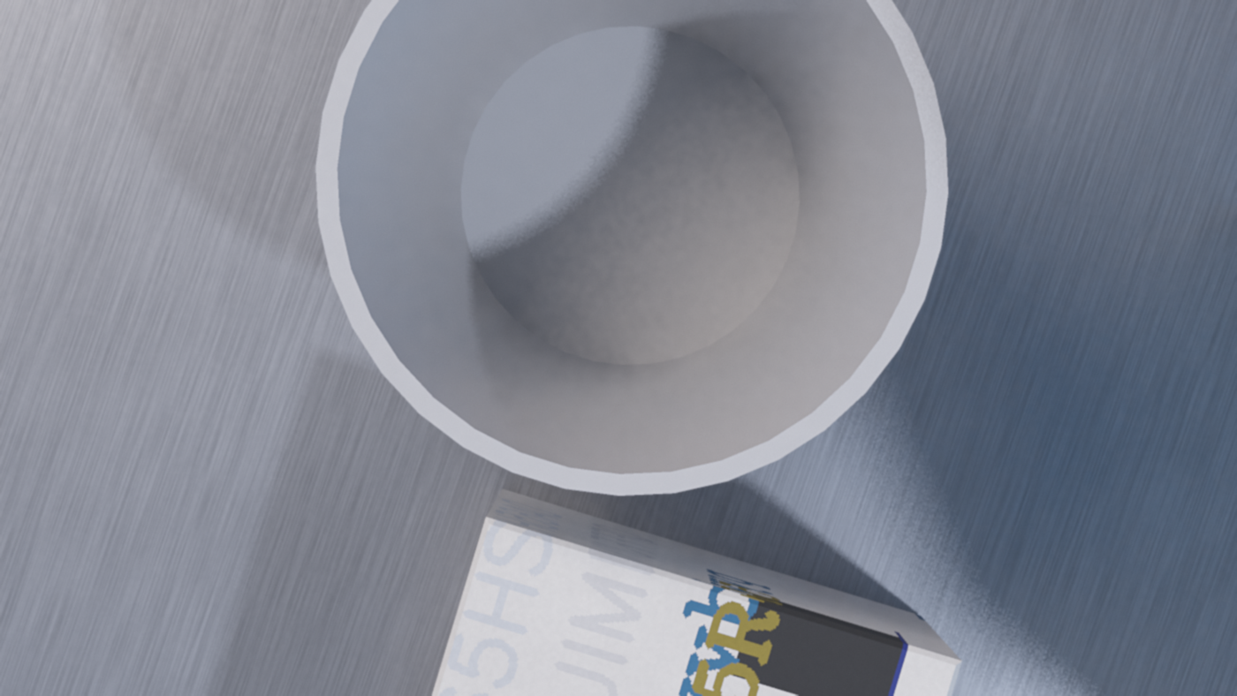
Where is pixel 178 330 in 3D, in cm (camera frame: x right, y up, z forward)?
(-7.4, 0.3, 52.7)

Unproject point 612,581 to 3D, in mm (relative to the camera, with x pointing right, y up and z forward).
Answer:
(-1, -34, 463)

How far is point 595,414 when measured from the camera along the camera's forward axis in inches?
18.93

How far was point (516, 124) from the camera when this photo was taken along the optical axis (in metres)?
0.522

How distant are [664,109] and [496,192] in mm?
31

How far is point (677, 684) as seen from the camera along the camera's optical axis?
0.463 metres

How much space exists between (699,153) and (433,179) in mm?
48

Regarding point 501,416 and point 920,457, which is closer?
point 501,416

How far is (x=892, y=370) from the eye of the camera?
1.729 feet

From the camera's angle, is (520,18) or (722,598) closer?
(722,598)

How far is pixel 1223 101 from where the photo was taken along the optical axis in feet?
1.726

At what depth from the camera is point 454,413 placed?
0.443 metres

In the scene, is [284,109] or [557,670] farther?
[284,109]

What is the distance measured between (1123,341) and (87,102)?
17.8cm

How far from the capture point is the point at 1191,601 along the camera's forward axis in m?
0.528

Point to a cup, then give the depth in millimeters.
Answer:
(632, 223), 523 millimeters

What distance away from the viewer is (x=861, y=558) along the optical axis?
52.8 cm

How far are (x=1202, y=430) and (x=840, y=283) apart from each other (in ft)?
0.272
